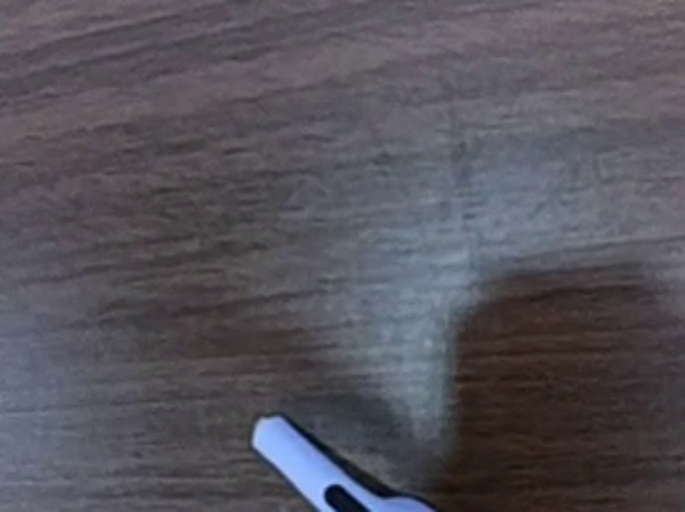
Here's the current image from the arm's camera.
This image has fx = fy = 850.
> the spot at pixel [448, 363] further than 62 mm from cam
Yep.
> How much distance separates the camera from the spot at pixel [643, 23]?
The z-distance from the camera to the spot at pixel [643, 23] is 120 mm.
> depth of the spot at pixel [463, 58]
Measured from the camera, the spot at pixel [463, 58] is 125 mm away.
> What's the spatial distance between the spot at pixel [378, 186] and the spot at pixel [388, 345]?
Between the spot at pixel [378, 186] and the spot at pixel [388, 345], the distance is 23 mm.
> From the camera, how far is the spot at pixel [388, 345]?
The spot at pixel [388, 345] sits 120 mm from the camera.
